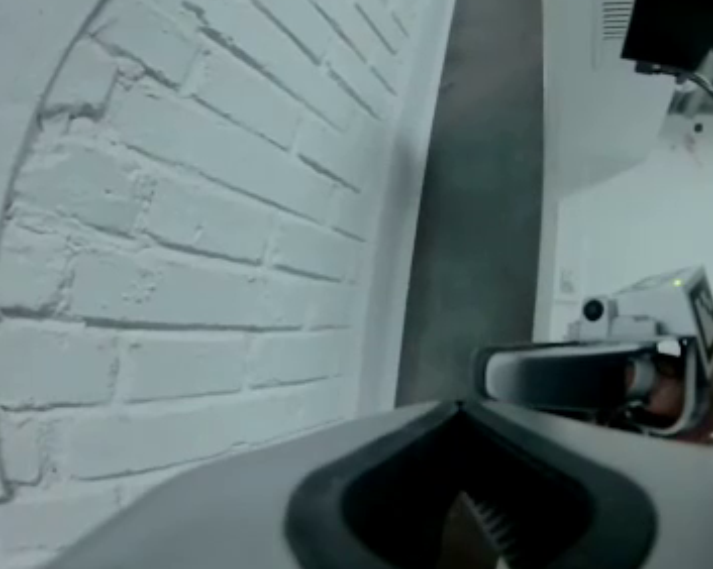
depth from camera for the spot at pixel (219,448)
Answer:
approx. 29.4 centimetres
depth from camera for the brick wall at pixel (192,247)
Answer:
approx. 25.8 centimetres
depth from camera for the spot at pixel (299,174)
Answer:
approx. 33.3 centimetres
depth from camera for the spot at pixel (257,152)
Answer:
approx. 28.8 centimetres
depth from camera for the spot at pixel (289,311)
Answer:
approx. 35.1 centimetres
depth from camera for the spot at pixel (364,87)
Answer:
approx. 38.2 centimetres
